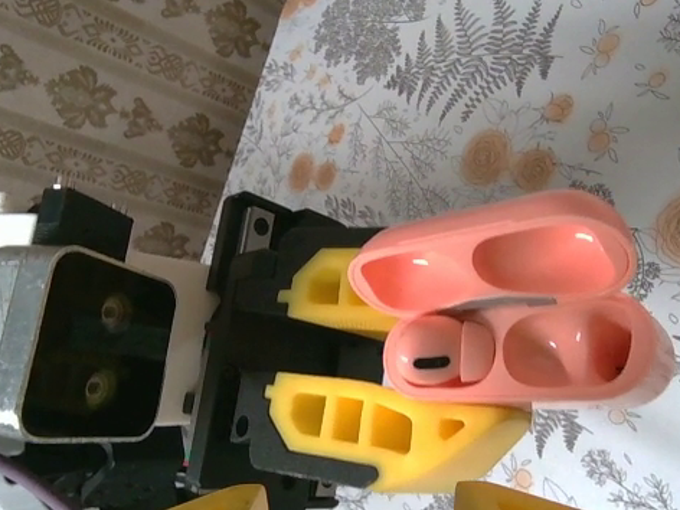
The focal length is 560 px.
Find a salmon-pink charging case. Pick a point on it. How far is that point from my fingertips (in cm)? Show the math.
Where the fingertips would meet: pixel (361, 507), depth ≈ 9.3 cm
Salmon-pink charging case: pixel (504, 294), depth ≈ 11.4 cm
Forward = object depth - fingertip depth = 11.4 - 9.3 = 2.1 cm
Right of the fingertips ≈ 2.9 cm
Down from the fingertips ≈ -3.5 cm
Total distance = √(forward² + right² + down²) = √(2.1² + 2.9² + (-3.5)²) = 5.0 cm
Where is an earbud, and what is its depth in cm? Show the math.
Position in the image: (441, 350)
Opposite edges: (396, 350), (493, 350)
Span in the image = 493 - 396 = 97 px
Real span ≈ 2.0 cm
Depth = focal length × real span / span in the image = 560 × 2.0 / 97 = 11.5 cm
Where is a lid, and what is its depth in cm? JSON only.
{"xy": [549, 247], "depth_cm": 10.4}
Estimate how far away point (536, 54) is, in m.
0.368
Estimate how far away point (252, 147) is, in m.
0.628
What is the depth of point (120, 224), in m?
0.147
